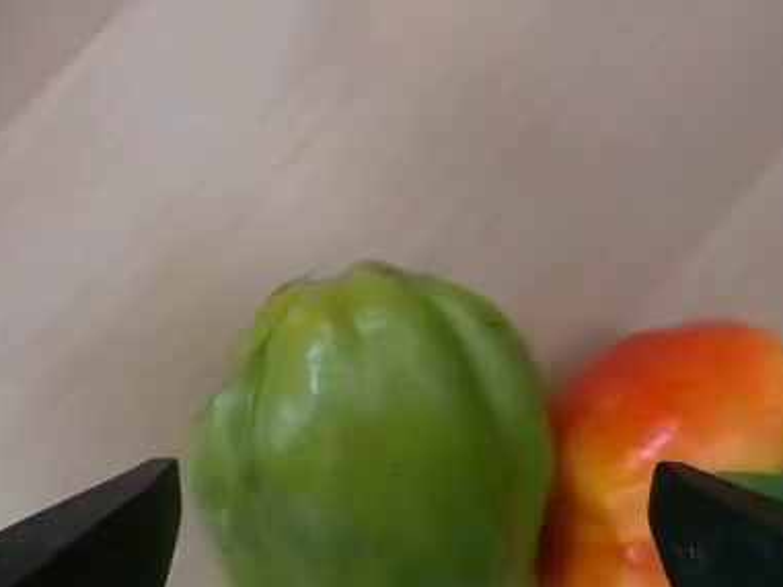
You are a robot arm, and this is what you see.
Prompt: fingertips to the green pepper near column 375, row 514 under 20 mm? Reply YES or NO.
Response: YES

